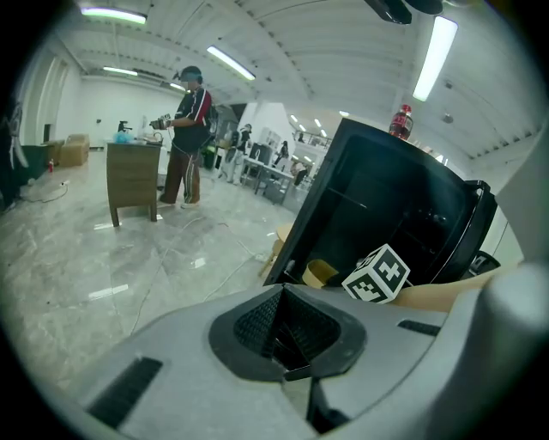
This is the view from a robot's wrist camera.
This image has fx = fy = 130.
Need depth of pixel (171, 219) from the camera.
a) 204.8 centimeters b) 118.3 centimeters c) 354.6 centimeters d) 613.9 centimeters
b) 118.3 centimeters
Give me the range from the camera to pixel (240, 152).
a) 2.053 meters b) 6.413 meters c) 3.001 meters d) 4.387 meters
c) 3.001 meters
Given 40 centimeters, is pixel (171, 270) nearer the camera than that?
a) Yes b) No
b) No
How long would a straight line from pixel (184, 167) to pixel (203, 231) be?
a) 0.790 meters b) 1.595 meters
a) 0.790 meters
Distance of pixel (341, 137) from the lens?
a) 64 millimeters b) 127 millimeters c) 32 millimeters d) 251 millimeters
d) 251 millimeters
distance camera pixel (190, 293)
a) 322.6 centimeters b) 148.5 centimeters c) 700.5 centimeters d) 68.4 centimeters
d) 68.4 centimeters
